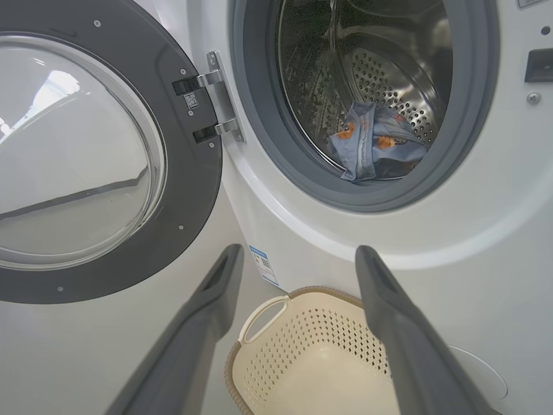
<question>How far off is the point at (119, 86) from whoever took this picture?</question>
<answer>About 15.6in from the camera.</answer>
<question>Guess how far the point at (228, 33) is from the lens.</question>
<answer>Maybe 16.2in.</answer>
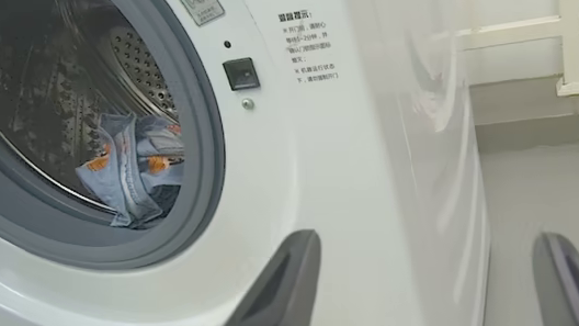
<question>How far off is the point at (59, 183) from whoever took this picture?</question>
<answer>About 26.0in from the camera.</answer>
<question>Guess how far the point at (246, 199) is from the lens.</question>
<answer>Maybe 18.5in.</answer>
